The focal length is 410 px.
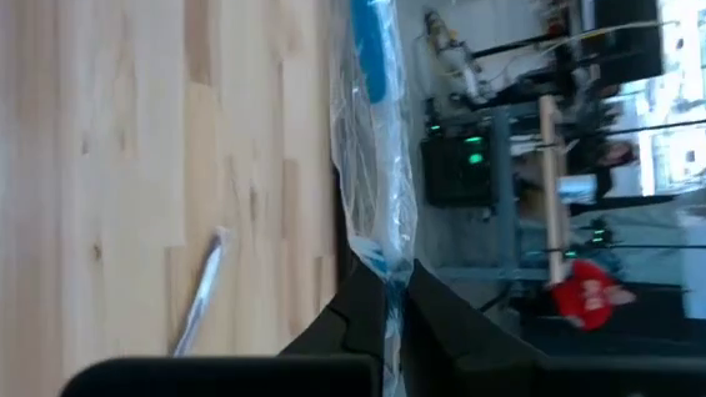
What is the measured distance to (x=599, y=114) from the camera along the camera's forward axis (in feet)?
9.682

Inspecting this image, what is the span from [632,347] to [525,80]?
2284mm

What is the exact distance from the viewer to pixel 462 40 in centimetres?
363.5

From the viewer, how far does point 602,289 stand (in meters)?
2.958

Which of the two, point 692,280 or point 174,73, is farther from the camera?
point 692,280

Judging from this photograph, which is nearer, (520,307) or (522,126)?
(522,126)

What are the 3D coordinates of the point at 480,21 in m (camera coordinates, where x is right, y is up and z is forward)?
(1.257, 1.744, 4.019)

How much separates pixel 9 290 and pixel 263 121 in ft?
0.871

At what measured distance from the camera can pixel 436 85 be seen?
10.347 feet

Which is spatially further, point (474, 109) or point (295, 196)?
point (474, 109)

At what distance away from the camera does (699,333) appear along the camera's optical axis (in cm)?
305.2

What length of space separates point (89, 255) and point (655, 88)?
4061 millimetres

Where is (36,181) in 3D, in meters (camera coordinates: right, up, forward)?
(-0.206, 0.011, 0.261)

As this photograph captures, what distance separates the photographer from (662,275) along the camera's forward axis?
320.8 cm

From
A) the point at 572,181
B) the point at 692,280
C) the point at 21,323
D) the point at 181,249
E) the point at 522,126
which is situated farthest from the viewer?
the point at 692,280

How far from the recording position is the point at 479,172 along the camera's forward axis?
265.3cm

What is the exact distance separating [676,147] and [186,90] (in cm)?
385.3

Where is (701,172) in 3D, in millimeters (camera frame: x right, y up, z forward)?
(2656, 195, 3082)

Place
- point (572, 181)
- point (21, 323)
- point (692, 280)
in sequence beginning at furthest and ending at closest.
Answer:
point (692, 280) → point (572, 181) → point (21, 323)

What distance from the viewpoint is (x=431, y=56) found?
3123 millimetres

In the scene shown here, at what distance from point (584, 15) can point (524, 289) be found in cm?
224.7

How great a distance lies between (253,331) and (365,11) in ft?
1.268

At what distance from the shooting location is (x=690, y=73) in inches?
131.51
